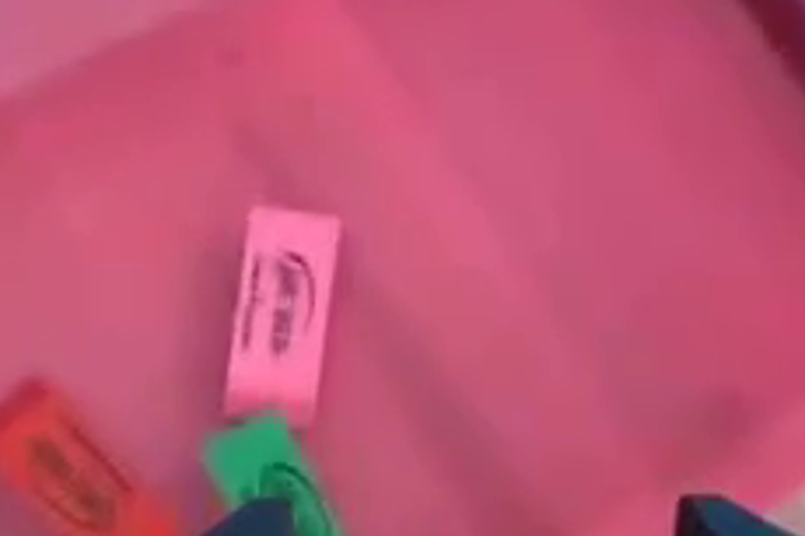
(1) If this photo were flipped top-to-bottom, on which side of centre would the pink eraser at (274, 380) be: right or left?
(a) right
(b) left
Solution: b
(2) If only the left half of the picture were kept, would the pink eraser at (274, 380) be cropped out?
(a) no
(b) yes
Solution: a
